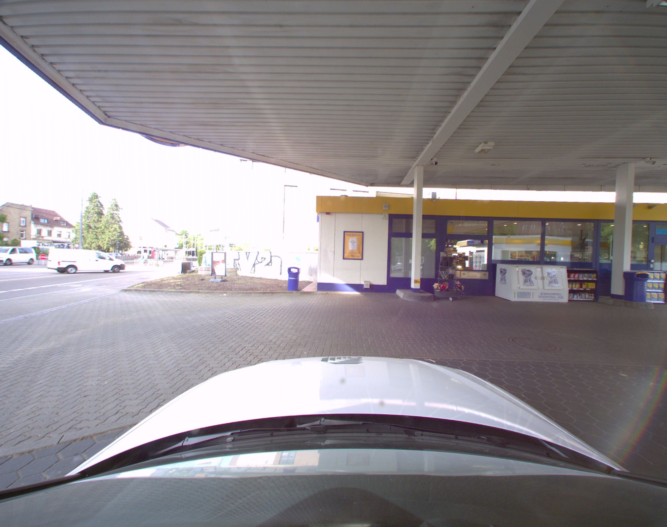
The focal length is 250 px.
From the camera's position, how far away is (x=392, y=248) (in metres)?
9.41

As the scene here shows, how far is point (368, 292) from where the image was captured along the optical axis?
9.27m

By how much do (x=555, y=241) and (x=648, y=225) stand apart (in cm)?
456

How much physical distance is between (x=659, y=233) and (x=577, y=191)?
114 inches

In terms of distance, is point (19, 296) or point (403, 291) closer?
point (403, 291)

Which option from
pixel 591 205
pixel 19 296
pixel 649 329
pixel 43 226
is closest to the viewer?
pixel 649 329

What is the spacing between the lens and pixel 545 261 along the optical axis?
361 inches

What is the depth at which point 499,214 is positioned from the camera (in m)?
9.08

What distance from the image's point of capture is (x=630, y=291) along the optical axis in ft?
25.7

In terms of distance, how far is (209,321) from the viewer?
5.85 meters

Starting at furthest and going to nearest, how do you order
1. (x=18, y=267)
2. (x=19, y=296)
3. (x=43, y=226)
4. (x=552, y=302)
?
1. (x=43, y=226)
2. (x=18, y=267)
3. (x=19, y=296)
4. (x=552, y=302)

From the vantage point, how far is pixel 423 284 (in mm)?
9321

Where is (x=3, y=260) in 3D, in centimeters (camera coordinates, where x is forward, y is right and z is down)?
(2540, -3408, -21)

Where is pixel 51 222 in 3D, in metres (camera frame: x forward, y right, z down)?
(66.47, -76.48, -10.36)

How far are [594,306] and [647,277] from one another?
304 cm

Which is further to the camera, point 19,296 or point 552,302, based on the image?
point 19,296

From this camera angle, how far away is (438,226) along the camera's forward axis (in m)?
9.24

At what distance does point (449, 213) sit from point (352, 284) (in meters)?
4.39

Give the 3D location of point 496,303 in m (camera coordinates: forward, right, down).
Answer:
(7.87, 4.99, 1.29)

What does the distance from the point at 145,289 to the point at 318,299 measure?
8.21 m

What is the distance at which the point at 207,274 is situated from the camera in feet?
62.5

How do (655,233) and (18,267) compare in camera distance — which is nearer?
(655,233)

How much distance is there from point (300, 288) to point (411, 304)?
4.78 metres
